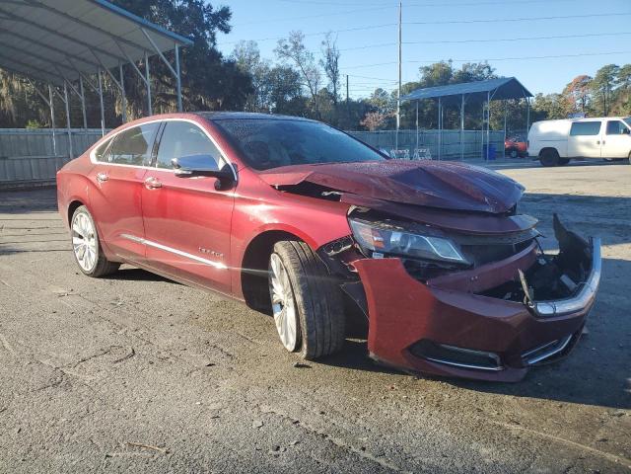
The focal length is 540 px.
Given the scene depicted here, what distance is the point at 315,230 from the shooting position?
316cm

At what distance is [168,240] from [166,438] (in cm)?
209

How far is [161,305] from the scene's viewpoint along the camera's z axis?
15.4 feet

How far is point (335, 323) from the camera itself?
10.5 feet

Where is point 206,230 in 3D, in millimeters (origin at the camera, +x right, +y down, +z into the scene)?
(-802, -47, 3986)

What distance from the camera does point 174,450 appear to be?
98.7 inches

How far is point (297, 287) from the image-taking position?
320 centimetres

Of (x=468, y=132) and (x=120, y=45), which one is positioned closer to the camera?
(x=120, y=45)

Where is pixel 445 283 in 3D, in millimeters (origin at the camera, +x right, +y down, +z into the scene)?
(669, 242, 2793)

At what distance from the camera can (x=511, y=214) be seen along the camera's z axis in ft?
11.2

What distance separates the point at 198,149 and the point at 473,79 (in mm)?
64788

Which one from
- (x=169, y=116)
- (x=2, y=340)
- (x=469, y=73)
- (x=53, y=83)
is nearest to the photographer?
(x=2, y=340)

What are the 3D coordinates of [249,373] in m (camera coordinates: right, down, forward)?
(-0.40, 0.84, 3.31)

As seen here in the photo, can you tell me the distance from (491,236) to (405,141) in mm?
30761

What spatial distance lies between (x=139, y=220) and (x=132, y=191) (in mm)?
278

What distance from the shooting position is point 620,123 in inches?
902

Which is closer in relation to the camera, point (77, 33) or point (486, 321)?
point (486, 321)

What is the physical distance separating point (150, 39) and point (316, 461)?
13.3 meters

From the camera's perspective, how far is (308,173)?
3.30 metres

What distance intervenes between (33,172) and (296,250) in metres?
19.2

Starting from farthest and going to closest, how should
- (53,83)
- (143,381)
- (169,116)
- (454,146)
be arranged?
(454,146)
(53,83)
(169,116)
(143,381)

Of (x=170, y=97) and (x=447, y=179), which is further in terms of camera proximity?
(x=170, y=97)

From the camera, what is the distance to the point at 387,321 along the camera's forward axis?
285 cm
